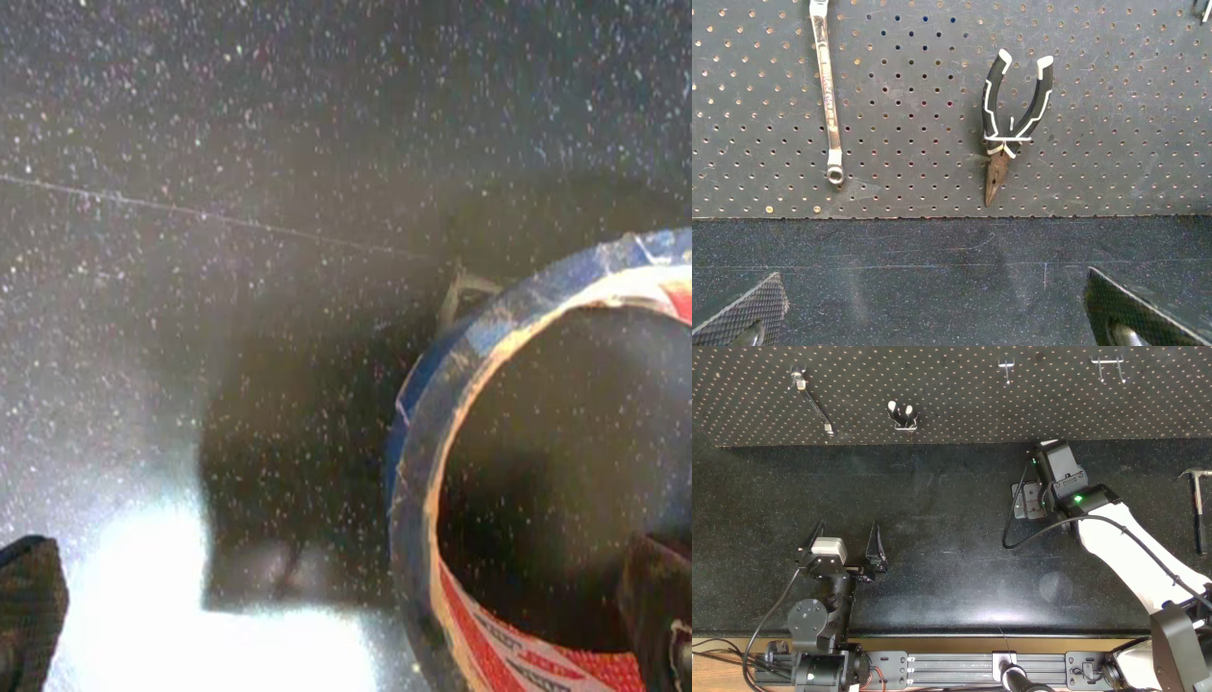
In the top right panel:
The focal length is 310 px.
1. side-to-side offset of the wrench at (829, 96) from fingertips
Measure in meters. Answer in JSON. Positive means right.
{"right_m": -0.109}
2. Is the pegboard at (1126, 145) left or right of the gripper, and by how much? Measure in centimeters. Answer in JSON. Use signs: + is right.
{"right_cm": 20.3}
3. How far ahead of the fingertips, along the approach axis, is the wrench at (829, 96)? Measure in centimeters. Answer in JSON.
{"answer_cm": 22.4}
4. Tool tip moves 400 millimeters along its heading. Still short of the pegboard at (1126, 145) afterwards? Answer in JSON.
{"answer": false}
